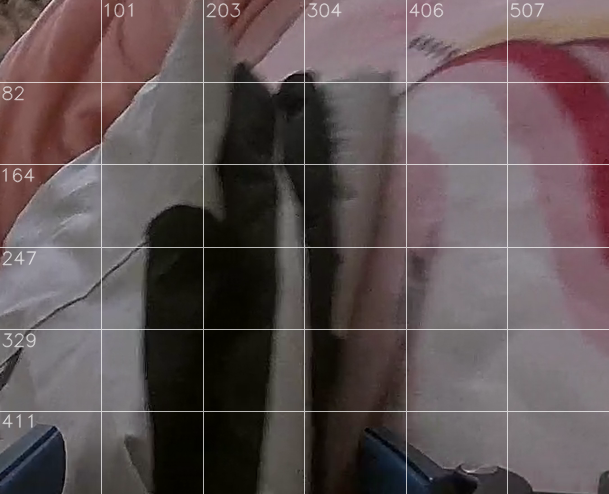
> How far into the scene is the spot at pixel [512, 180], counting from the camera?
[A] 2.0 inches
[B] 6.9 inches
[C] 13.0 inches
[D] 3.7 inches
B
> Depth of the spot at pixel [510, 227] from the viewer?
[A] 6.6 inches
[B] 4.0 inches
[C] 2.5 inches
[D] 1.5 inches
A
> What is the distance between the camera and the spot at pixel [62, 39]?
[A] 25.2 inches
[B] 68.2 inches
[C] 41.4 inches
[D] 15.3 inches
A
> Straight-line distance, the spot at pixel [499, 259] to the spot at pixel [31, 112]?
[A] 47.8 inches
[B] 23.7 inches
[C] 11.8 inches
B
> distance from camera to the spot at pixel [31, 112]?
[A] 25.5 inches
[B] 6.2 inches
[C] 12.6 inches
A
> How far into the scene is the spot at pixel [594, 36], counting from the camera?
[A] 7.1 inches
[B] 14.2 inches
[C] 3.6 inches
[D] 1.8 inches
A
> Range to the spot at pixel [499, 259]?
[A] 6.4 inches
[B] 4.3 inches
A
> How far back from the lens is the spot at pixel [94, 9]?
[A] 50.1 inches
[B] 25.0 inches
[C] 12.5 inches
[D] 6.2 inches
B
